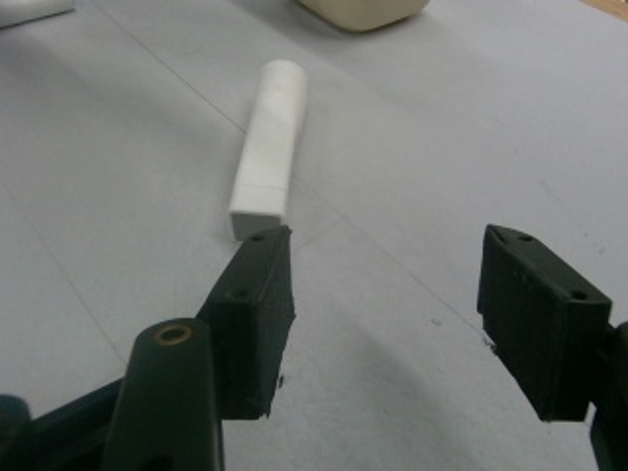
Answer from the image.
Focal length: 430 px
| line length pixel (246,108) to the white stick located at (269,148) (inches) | 2.3 |
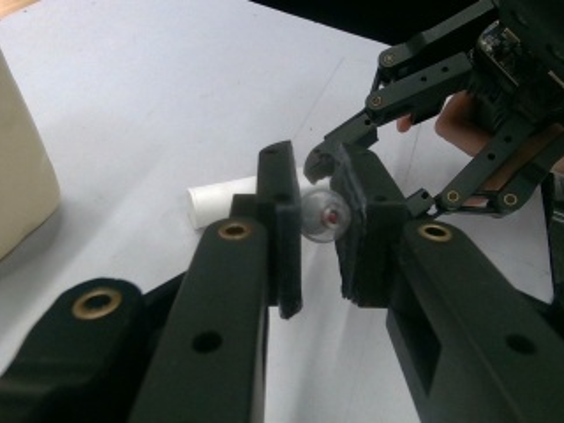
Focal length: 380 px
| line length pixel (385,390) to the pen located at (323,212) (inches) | 5.2 |
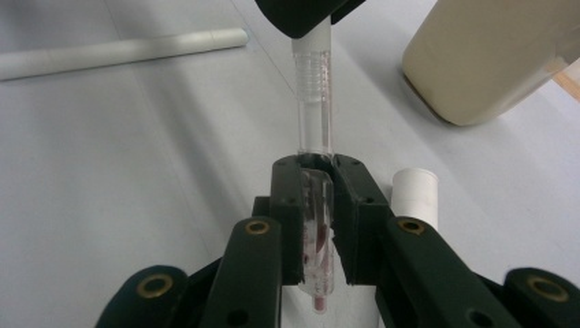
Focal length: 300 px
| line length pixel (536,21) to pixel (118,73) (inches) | 9.3 |
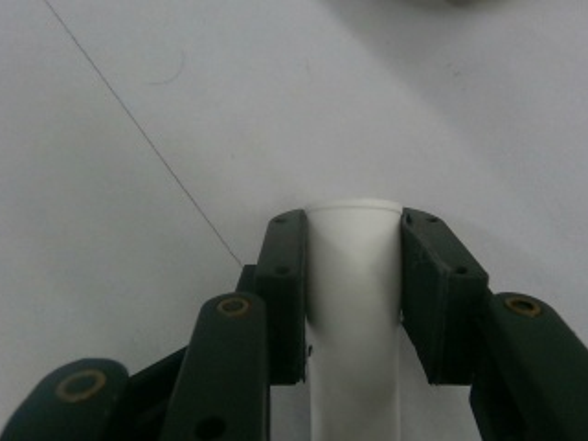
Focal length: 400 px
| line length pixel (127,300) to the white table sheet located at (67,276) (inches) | 0.8 |
